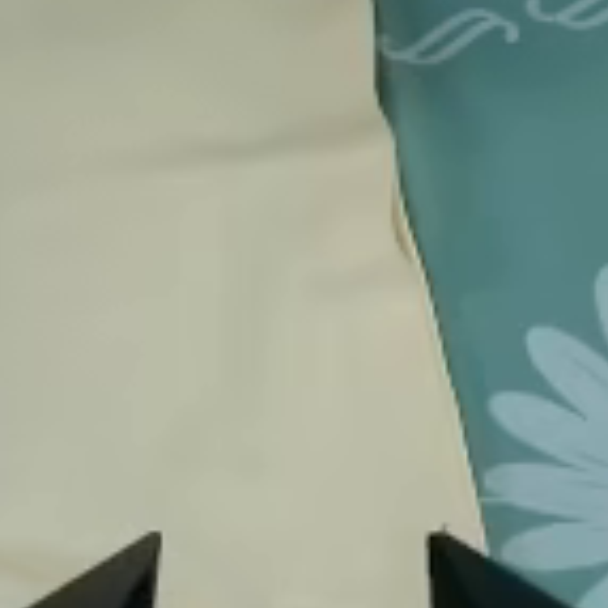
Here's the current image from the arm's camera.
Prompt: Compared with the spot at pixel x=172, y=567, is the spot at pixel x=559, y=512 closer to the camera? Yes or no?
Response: yes

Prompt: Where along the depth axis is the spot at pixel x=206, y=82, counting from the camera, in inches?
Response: 10.2

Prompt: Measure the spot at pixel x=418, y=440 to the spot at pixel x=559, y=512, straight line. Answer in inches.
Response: 1.7

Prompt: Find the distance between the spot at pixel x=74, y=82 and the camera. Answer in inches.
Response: 10.4

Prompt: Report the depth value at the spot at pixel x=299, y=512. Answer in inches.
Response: 10.7

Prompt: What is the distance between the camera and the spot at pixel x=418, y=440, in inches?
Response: 10.1

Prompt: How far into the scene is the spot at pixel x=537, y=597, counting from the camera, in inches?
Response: 6.2

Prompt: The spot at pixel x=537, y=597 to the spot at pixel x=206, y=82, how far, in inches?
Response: 6.3

